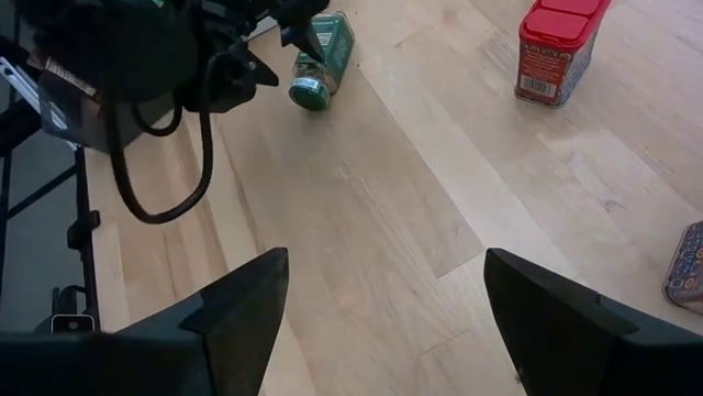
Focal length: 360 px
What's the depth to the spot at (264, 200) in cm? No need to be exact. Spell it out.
Forty centimetres.
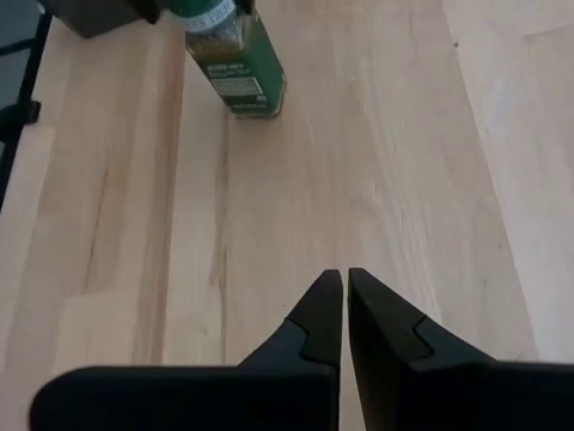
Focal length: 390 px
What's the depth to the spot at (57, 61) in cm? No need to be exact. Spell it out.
Forty-three centimetres.
